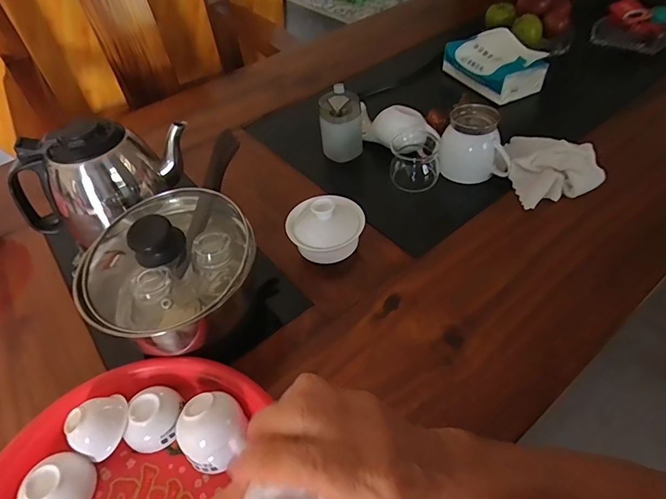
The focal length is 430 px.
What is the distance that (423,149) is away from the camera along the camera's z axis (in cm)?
57.9

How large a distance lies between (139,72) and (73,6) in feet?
0.854

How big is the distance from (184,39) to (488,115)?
53.98 inches

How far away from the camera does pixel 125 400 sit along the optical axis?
37.1 centimetres

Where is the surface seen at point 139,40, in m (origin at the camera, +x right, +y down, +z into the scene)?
(-0.576, -0.621, 1.271)

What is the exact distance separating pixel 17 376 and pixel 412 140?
0.514 metres

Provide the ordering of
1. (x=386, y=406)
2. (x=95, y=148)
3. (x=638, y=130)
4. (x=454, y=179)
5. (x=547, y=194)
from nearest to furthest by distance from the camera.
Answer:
1. (x=386, y=406)
2. (x=95, y=148)
3. (x=547, y=194)
4. (x=454, y=179)
5. (x=638, y=130)

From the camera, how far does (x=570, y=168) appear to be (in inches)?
20.28

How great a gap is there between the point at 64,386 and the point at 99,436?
0.099m

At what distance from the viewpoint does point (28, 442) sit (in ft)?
1.152

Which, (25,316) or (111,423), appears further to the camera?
(25,316)

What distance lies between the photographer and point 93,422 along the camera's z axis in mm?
345

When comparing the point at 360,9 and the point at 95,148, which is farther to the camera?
the point at 360,9

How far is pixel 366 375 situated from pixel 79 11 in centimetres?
146.1

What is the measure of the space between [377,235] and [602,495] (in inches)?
12.37

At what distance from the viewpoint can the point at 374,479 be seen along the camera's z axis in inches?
8.27

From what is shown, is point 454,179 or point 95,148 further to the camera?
point 454,179

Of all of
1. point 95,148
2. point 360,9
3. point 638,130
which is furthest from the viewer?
point 360,9

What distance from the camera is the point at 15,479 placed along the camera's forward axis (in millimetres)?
339

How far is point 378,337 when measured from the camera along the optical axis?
16.39 inches

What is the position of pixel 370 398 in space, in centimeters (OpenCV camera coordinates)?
(2.2, 9.0, 25.8)

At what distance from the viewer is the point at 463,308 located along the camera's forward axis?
1.433 ft

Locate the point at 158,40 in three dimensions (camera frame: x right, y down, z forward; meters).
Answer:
(-0.525, -0.631, 1.287)
